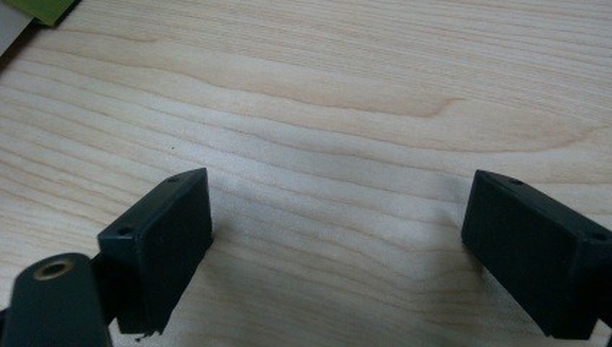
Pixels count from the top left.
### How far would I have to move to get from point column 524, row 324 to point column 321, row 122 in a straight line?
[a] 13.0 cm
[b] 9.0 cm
[b] 9.0 cm

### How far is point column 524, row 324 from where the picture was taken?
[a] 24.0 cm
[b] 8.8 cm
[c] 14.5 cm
[b] 8.8 cm

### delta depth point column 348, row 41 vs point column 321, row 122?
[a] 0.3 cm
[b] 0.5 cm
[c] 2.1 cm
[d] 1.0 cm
[c] 2.1 cm

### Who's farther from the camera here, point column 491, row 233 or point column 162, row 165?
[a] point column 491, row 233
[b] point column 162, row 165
[b] point column 162, row 165

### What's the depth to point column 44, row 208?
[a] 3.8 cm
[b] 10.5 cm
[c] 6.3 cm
[b] 10.5 cm

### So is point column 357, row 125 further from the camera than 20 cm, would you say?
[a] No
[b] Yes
[a] No

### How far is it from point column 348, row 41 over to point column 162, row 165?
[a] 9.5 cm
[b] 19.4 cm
[a] 9.5 cm

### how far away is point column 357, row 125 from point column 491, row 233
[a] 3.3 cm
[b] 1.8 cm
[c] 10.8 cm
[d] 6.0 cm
[d] 6.0 cm

